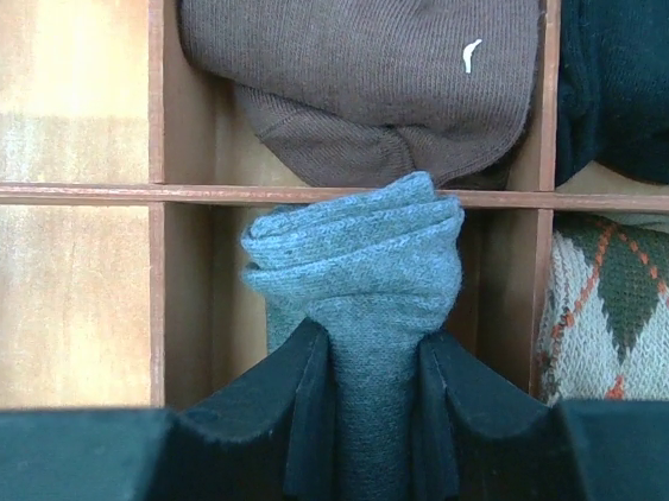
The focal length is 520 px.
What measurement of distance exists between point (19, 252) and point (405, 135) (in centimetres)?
11.5

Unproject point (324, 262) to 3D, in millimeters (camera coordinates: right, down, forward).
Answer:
(-2, 3, 107)

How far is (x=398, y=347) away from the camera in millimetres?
111

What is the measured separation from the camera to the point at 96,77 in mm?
152

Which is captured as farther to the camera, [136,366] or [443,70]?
[136,366]

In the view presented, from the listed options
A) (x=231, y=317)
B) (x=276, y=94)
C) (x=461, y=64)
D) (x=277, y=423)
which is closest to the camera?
(x=277, y=423)

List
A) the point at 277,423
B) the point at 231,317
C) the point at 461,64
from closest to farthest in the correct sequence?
the point at 277,423 → the point at 461,64 → the point at 231,317

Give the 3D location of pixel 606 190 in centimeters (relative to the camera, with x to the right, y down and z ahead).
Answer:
(8.3, -1.8, 15.0)

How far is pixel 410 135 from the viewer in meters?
0.130

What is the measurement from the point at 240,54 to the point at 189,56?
0.012 meters

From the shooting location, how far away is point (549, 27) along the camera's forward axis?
0.104 meters

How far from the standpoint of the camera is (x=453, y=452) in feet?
0.210

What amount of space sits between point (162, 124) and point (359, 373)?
66 mm

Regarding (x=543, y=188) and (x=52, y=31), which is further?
(x=52, y=31)

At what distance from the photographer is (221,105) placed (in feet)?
0.495

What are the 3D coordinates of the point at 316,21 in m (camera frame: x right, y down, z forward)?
(-0.004, -0.049, 0.112)

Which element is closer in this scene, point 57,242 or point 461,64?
point 461,64

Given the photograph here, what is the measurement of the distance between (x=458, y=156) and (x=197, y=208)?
67mm

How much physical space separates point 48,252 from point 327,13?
0.106 metres

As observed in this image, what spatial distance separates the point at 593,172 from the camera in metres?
0.149

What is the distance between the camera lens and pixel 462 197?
0.108m

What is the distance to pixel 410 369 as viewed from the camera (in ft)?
0.366

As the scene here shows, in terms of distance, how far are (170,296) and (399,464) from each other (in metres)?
0.062
